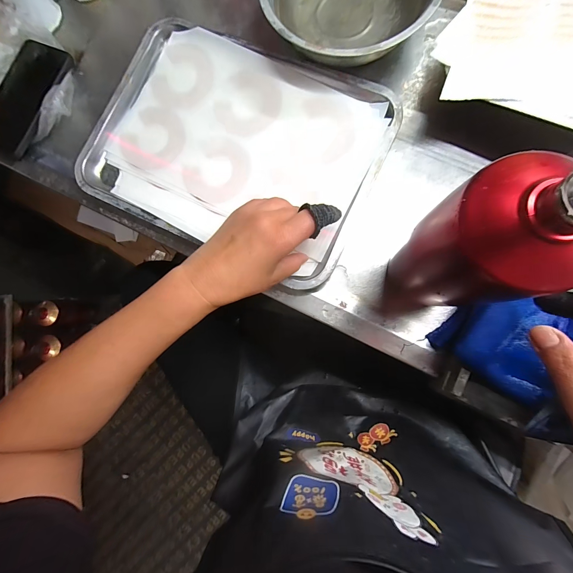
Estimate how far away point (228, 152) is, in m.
0.329
